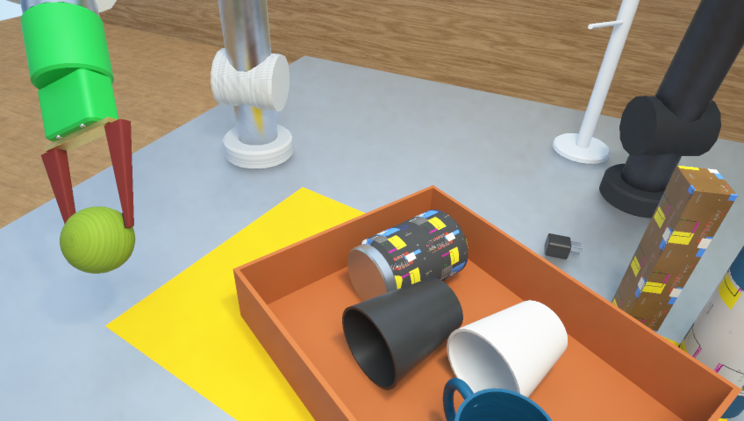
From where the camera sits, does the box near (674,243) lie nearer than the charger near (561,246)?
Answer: Yes
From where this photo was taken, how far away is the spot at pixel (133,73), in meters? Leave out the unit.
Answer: 3.30
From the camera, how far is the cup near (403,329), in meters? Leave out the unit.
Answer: 0.46
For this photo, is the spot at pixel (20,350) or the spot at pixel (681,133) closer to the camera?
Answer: spot at pixel (20,350)
